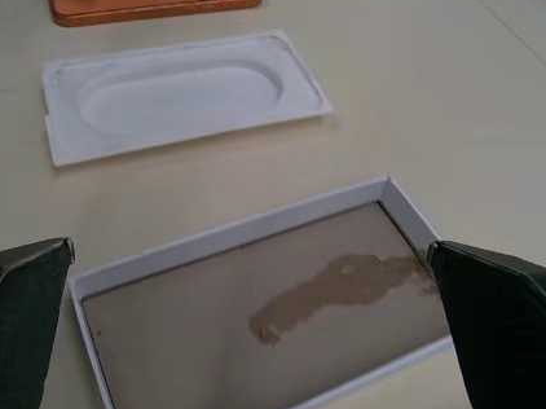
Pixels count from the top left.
Checking: how far is point (321,290) from my camera right now? Answer in cm. Roughly is fine. -> 25
Depth to point (20,21), please. Answer in cm. Roughly is fine. -> 38
Please give distance of point (321,290) from point (20,21). Answer in cm. Roughly is fine. -> 31
Of the two, point (325,152) and point (520,29), which is closest to the camera? -> point (325,152)
Find the depth of point (10,198). Answer in cm. Roughly is fine. -> 27
